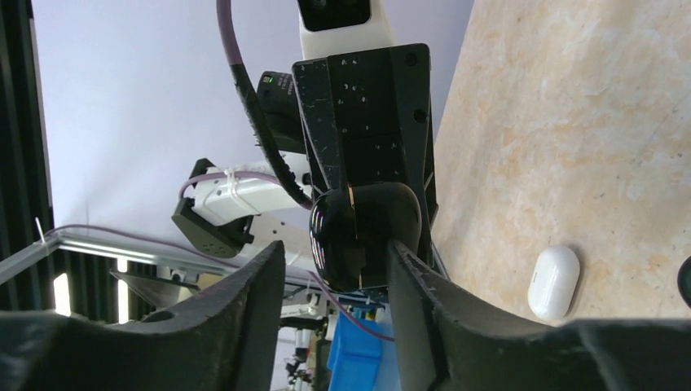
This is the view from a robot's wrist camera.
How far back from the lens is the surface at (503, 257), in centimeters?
approx. 42cm

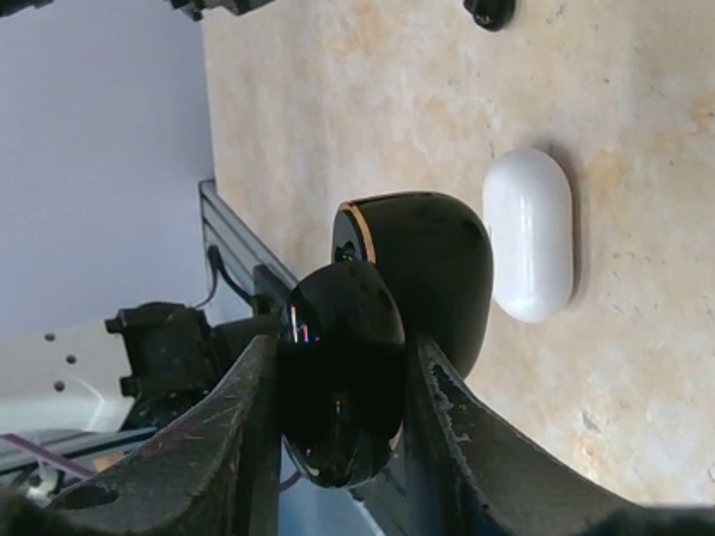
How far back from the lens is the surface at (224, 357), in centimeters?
approx. 55cm

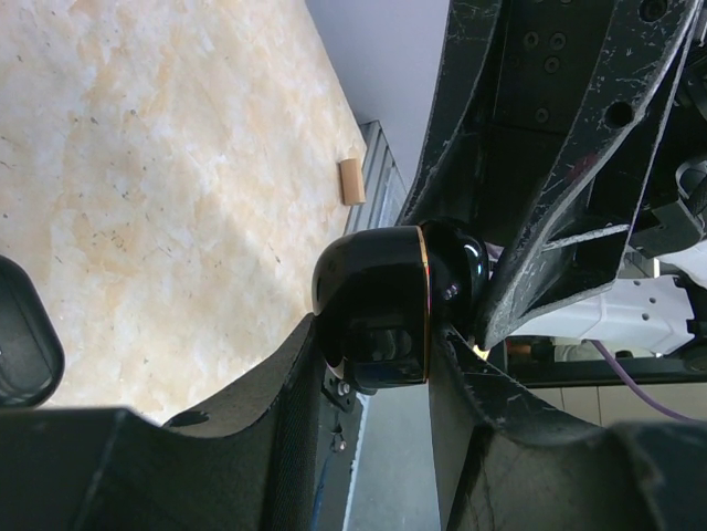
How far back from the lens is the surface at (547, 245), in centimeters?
approx. 15cm

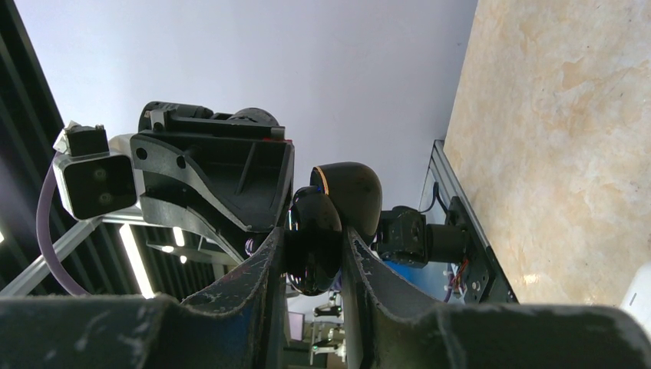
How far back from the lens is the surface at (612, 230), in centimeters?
approx. 26cm

